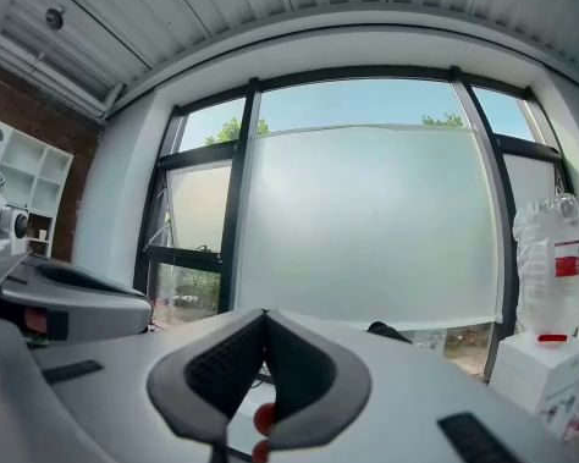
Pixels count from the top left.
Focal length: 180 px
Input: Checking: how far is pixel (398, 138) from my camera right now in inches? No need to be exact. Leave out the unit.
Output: 41
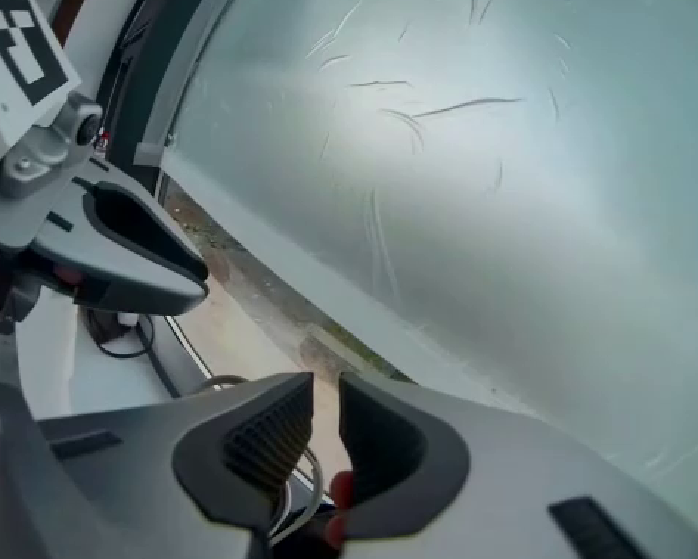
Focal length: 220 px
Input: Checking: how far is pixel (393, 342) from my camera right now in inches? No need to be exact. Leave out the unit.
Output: 8
